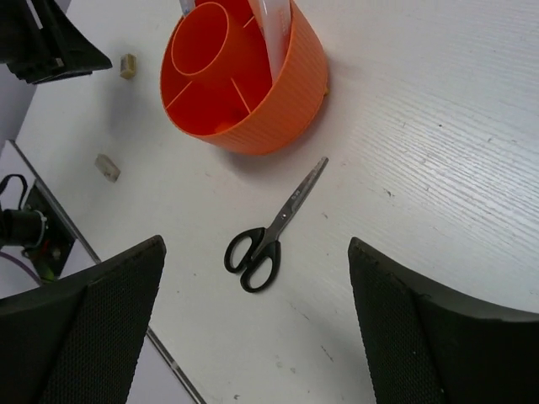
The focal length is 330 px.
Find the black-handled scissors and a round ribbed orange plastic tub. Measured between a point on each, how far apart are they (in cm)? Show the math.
Black-handled scissors: pixel (264, 247), depth ≈ 34.0 cm
Round ribbed orange plastic tub: pixel (220, 97), depth ≈ 29.7 cm
Gap across the image ≈ 14.7 cm
Depth gap = 34.0 - 29.7 = 4.3 cm
Straight-line distance = √(gap across the image² + depth gap²) = √(14.7² + 4.3²) = 15.3 cm
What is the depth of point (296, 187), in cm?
33.6
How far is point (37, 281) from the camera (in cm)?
57.8
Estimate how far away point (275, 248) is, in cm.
33.3
